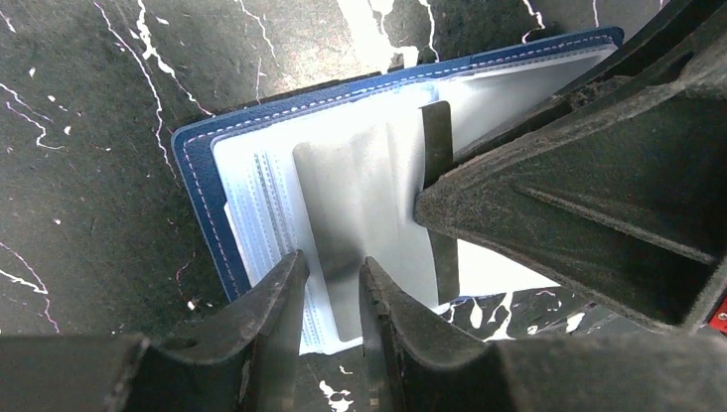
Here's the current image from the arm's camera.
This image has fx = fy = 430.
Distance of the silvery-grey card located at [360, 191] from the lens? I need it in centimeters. Approximately 15.1 cm.
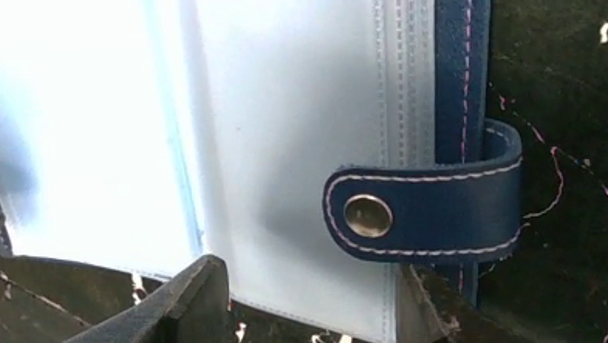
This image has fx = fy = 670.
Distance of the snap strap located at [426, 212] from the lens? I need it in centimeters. Approximately 12.5 cm.
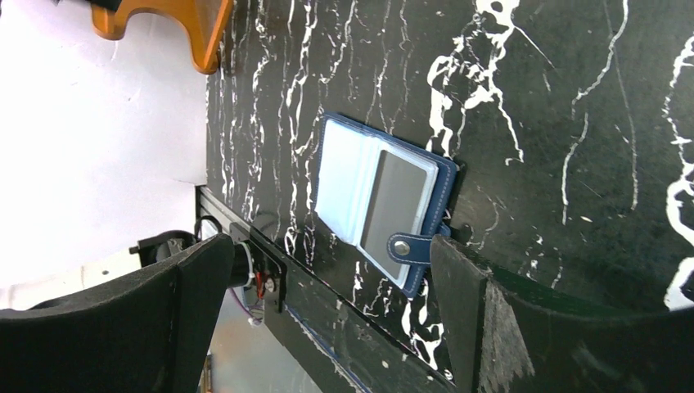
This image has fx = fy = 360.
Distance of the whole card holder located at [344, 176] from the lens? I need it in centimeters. Approximately 31.1 cm.
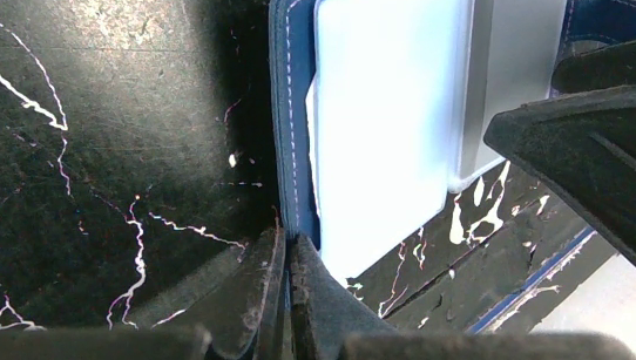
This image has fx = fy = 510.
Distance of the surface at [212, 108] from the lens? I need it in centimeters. Approximately 13.3 cm.
